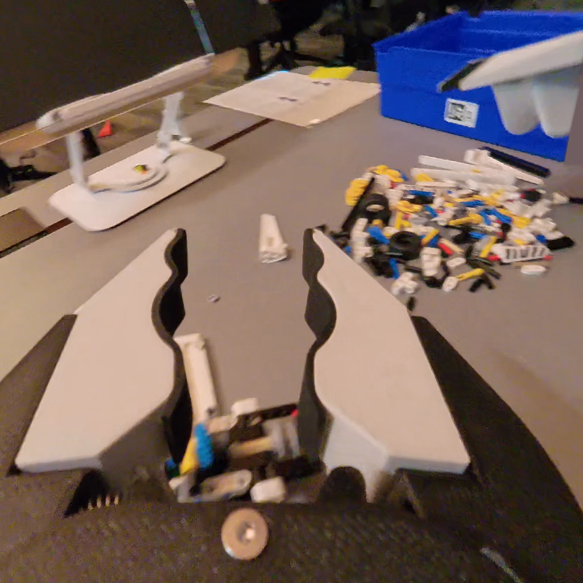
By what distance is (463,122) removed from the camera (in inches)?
20.67

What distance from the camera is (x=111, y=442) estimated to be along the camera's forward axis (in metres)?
0.063

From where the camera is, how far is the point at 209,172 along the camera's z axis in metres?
0.530

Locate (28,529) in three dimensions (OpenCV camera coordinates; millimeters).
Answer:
(-37, 33, 52)

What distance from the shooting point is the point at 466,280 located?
345 millimetres

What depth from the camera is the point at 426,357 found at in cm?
8.6

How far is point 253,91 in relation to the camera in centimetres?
77.6

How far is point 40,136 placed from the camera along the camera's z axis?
35.2 cm

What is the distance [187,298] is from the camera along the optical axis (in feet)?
1.162

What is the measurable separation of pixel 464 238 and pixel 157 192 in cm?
37.4

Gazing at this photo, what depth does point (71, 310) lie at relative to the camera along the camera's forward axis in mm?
352

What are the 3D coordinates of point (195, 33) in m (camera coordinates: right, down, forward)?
(-0.116, -0.307, 0.430)

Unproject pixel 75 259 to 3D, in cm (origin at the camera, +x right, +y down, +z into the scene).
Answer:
(-24.7, -3.8, 41.2)
